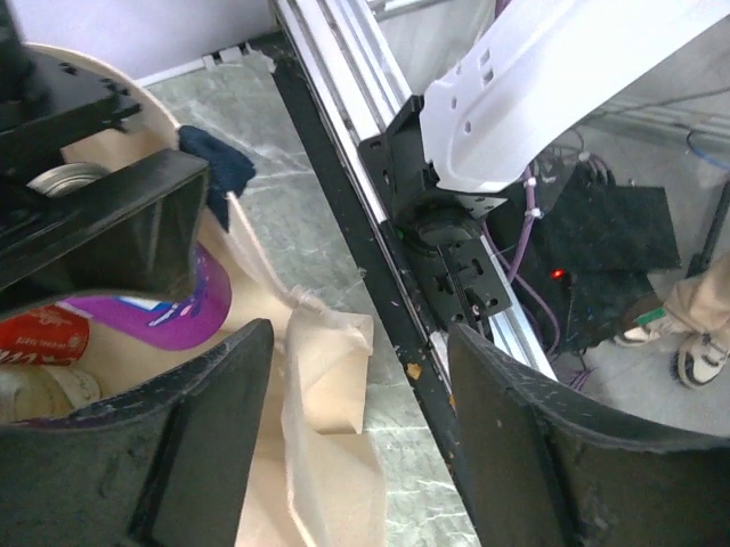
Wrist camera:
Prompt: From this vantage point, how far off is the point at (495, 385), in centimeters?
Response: That's 9.2 cm.

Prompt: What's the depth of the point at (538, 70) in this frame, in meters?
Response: Somewhere near 0.183 m.

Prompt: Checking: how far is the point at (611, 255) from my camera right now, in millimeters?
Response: Maybe 835 mm.

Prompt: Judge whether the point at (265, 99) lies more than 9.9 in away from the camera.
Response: Yes.

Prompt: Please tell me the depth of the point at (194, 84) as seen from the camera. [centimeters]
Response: It's about 44.6 cm away.

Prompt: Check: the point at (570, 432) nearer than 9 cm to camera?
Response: Yes.

